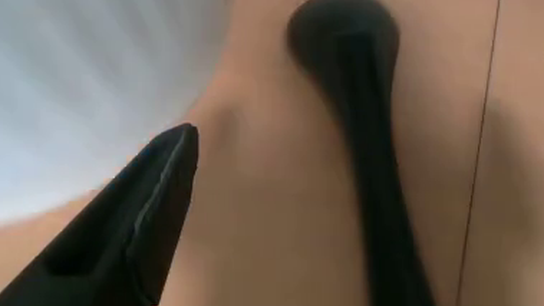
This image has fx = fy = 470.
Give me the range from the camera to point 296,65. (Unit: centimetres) 21.6 centimetres
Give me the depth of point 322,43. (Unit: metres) 0.209 metres
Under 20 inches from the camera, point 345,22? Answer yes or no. yes
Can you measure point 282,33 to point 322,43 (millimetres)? 24 millimetres
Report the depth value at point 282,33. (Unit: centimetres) 22.4 centimetres
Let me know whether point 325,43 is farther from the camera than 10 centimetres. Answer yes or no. yes
